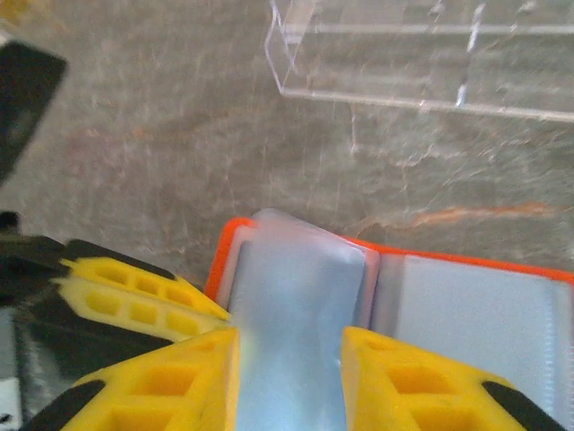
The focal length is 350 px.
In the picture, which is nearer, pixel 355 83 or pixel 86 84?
pixel 355 83

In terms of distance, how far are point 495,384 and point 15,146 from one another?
134 millimetres

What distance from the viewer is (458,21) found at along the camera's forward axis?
0.184 m

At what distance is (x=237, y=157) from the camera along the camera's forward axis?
0.204 m

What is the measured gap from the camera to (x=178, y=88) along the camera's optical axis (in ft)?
0.787

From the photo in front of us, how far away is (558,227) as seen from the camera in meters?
0.141

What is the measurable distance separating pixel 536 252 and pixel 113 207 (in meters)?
0.229

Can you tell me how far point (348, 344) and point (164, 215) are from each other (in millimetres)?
155

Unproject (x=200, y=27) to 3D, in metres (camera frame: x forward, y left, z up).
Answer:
(0.254, 0.066, 0.135)

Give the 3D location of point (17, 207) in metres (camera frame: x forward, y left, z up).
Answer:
(0.253, 0.199, 0.003)

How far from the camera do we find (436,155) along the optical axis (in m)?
0.167

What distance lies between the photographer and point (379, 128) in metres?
0.181

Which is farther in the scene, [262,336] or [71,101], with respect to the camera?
[71,101]

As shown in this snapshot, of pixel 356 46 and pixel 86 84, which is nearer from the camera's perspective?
pixel 356 46

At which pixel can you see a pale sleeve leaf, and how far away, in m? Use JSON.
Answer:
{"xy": [296, 296], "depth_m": 0.146}

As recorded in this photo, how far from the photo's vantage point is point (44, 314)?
0.083m

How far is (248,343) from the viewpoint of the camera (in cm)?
14.0

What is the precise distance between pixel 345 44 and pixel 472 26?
0.066 meters
